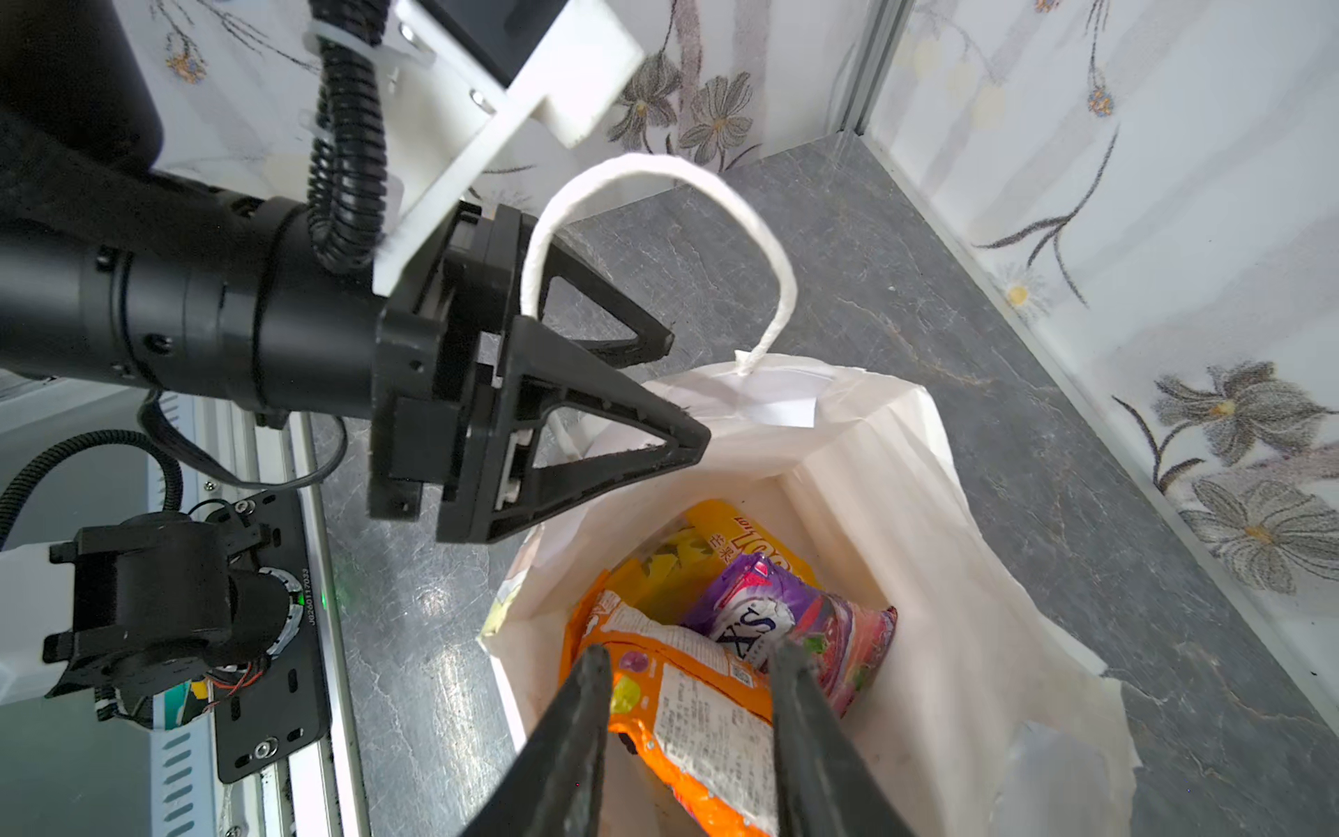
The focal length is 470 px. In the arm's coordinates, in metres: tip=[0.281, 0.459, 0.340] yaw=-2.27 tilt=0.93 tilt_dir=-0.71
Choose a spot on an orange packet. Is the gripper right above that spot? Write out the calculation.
Orange packet: pixel (695, 716)
Going straight down, the gripper lands at: (676, 664)
Gap right in the image ~ 0.006 m
Gap up in the image ~ -0.017 m
Image right, in the arm's axes = (cos(yaw), sin(yaw)) = (cos(-2.27), sin(-2.27)) = (-0.644, -0.765)
Image up, in the arm's axes = (-sin(yaw), cos(yaw)) = (0.765, -0.644)
Move = gap right * image right + gap up * image up = 0.006 * (-0.644, -0.765) + (-0.017) * (0.765, -0.644) = (-0.017, 0.006) m
Target = tip + move = (0.281, 0.459) + (-0.017, 0.006) = (0.264, 0.465) m
Distance to move = sqrt((-0.017)**2 + 0.006**2) = 0.018 m
Lined up (within 0.02 m)? 0.018 < 0.02, so yes
